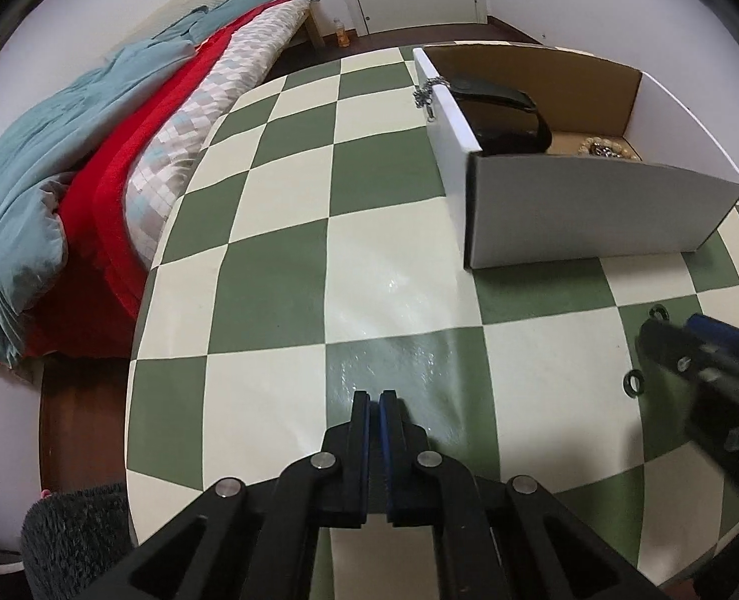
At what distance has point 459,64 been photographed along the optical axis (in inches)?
5.62

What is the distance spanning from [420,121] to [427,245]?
4.88 inches

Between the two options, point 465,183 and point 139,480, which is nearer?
point 465,183

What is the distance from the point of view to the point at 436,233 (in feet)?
0.525

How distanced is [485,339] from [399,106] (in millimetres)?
210

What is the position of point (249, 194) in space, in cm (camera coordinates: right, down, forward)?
(-9.2, -8.3, 21.5)

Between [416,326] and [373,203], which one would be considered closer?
[416,326]

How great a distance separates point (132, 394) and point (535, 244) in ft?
0.867

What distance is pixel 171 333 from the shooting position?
175 mm

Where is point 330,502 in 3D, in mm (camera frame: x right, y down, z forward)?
(-9, 46, 59)

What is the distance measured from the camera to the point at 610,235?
0.371 feet

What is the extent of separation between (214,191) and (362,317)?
190mm

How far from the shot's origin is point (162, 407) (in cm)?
15.3

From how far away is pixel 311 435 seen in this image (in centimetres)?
12.9

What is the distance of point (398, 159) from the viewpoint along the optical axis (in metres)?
0.193

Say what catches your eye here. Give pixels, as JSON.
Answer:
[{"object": "chain", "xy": [427, 95]}, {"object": "grey fuzzy seat", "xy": [74, 533]}]

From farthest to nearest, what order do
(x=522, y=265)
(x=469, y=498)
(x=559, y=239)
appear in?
(x=522, y=265) > (x=559, y=239) > (x=469, y=498)

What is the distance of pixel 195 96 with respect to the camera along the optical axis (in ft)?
1.242
